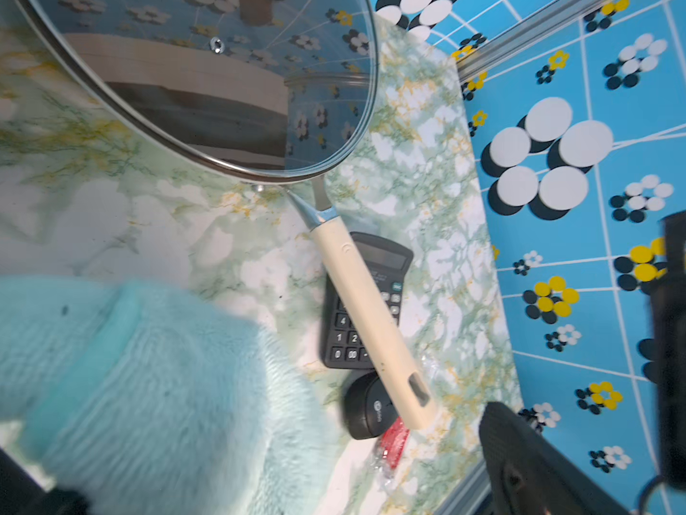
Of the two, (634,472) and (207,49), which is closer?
(207,49)

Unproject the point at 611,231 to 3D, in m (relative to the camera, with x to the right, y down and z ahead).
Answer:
(0.463, -0.043, 0.598)

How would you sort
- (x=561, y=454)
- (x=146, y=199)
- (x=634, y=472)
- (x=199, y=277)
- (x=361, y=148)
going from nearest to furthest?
(x=561, y=454) < (x=146, y=199) < (x=199, y=277) < (x=361, y=148) < (x=634, y=472)

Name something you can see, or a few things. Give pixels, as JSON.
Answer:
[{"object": "mint-green cloth", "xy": [92, 390]}, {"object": "pot lid", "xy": [216, 64]}]

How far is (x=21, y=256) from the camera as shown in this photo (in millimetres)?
200

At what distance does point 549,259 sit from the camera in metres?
0.672

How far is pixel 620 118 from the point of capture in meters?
0.568

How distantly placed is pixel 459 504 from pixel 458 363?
18.6cm

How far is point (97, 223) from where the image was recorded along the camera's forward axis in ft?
0.759

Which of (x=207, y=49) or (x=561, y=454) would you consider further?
(x=207, y=49)

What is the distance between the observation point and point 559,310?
673 mm

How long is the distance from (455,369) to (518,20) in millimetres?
614

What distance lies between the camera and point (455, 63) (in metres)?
0.701

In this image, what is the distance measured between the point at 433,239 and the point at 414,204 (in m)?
0.069

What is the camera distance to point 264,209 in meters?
0.335

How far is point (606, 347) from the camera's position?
62.9 cm

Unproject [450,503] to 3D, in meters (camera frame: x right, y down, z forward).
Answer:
(0.152, 0.331, 0.501)

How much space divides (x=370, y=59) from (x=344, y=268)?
0.213 metres
